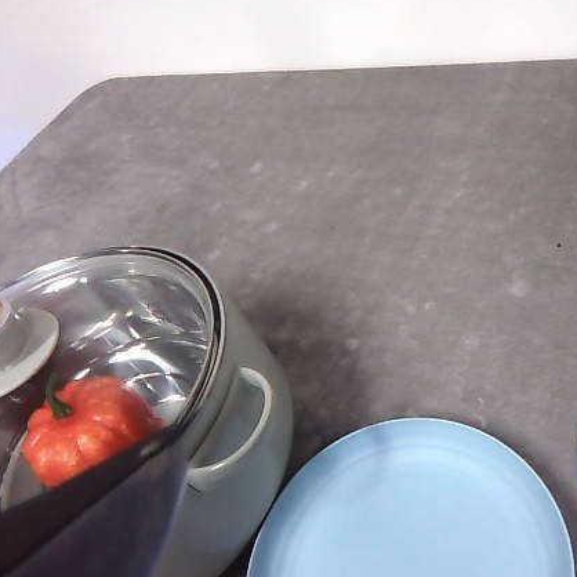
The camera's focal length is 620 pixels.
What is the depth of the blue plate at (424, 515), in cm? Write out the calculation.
True size ≈ 19.8 cm
Opposite edges: (258, 536), (568, 536)
Size in pixels = 568 − 258 = 310 px
Distance from the camera = focal length × true size / size in pixels = 620 × 19.8 / 310 = 39.6 cm
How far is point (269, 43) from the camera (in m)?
0.849
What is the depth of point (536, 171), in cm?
60.0
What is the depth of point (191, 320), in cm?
47.4
